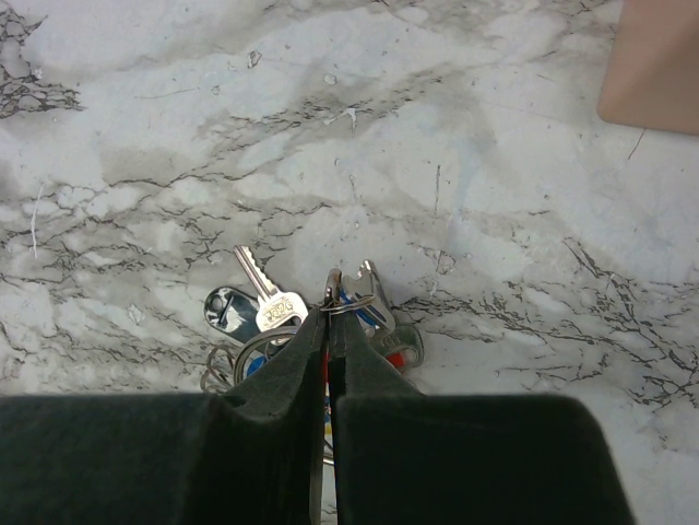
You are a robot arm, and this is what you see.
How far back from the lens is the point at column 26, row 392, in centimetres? I'd say 24.3 cm.
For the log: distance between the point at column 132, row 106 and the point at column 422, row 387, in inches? Around 8.1 in, point to point.
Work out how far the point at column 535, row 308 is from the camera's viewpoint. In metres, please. The depth is 0.183 m.
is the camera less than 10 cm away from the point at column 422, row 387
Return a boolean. False
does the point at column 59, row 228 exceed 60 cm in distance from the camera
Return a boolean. False
